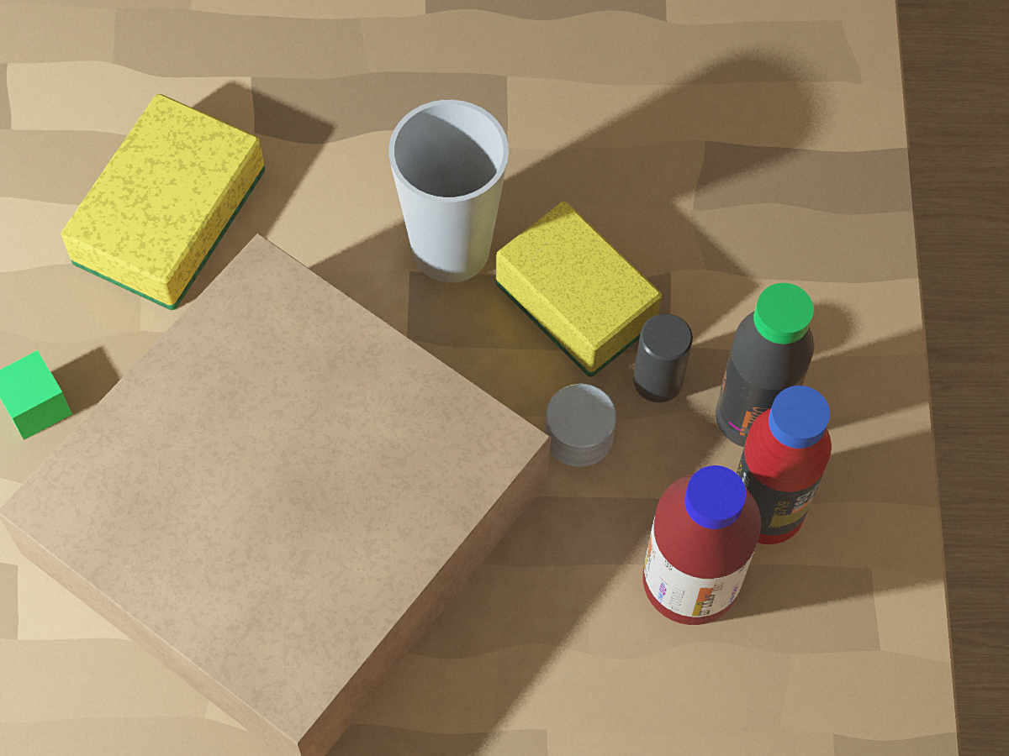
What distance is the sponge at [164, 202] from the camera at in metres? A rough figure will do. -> Looks like 1.19 m.
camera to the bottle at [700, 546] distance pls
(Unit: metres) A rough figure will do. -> It's roughly 1.03 m from the lens.
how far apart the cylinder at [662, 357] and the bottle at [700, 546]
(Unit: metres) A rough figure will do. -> It comes to 0.14 m.
